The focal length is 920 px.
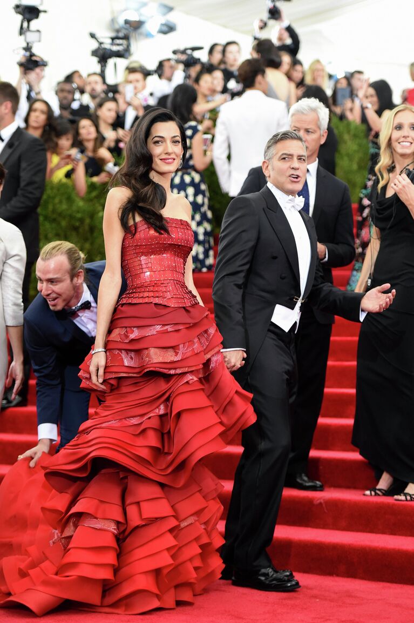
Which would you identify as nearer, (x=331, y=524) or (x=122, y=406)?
(x=122, y=406)

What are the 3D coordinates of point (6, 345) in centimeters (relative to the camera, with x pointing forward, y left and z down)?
(466, 102, 17)

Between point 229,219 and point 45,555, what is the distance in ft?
5.25

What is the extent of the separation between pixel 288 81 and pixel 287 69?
279 mm

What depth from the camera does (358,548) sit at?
413cm

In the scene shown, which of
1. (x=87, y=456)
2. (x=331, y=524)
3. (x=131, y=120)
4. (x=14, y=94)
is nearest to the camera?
(x=87, y=456)

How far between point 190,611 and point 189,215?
1.62m

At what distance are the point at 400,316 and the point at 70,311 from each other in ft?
5.33

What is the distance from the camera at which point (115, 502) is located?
3.55 meters

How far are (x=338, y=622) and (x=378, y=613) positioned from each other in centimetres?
22

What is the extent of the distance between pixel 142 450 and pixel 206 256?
4566 mm

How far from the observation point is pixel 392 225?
461cm

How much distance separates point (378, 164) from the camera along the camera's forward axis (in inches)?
189

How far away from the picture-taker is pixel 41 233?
7629 mm

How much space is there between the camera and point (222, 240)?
3988mm

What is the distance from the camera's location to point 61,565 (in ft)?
11.4

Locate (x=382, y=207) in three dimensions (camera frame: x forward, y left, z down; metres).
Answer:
(4.67, -0.89, -0.53)

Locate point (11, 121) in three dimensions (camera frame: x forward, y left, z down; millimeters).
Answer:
(6328, 1346, -1309)

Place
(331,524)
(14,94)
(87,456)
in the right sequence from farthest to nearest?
(14,94), (331,524), (87,456)

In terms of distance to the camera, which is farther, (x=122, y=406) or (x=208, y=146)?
(x=208, y=146)

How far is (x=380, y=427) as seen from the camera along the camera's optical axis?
459 cm

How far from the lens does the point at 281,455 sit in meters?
3.78

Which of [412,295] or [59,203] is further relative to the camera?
[59,203]
